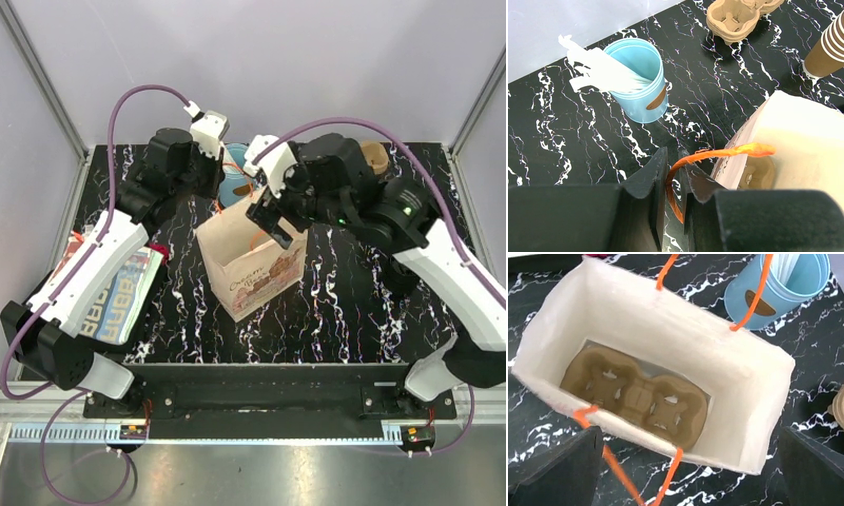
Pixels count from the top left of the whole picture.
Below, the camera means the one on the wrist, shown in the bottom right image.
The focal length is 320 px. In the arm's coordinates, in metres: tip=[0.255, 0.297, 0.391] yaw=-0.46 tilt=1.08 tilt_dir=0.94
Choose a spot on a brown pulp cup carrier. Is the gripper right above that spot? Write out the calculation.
Brown pulp cup carrier: at (636, 394)
Where the gripper would land: (623, 443)
Offset right in the picture ≈ 0.015 m
Offset up in the picture ≈ 0.072 m
Picture right, in the arm's axes = (cos(yaw), sin(yaw)) = (cos(-0.46), sin(-0.46)) = (0.896, -0.444)
Picture up, in the arm's axes = (-sin(yaw), cos(yaw)) = (0.444, 0.896)
Move = offset right * picture right + offset up * picture up = 0.015 * (0.896, -0.444) + 0.072 * (0.444, 0.896) = (0.045, 0.058) m
New position = tip + move = (0.255, 0.297) + (0.045, 0.058) = (0.300, 0.355) m
Length of the move = sqrt(0.045^2 + 0.058^2) = 0.073 m
Lined up (within 0.02 m)? 0.073 >= 0.02, so no
